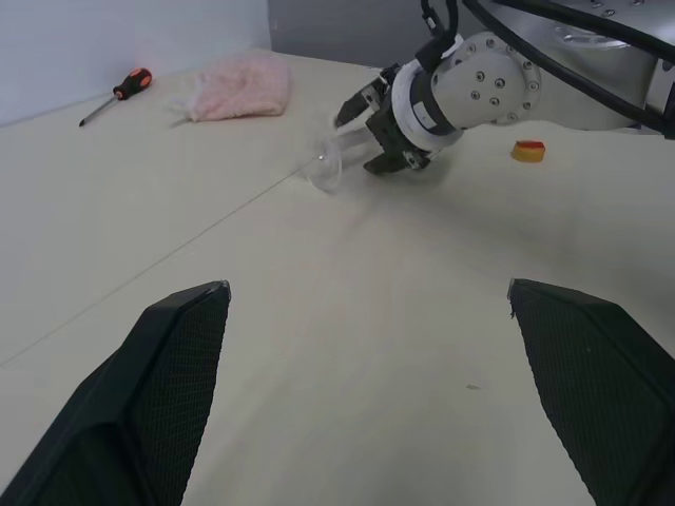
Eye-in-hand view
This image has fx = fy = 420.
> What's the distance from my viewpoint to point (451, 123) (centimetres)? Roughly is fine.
about 31 centimetres
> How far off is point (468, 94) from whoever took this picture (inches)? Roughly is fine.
about 11 inches
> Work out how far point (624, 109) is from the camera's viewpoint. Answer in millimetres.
about 202 millimetres
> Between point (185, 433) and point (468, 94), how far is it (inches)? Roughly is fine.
about 11 inches
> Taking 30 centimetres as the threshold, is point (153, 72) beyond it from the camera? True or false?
true
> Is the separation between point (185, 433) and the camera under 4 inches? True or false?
true
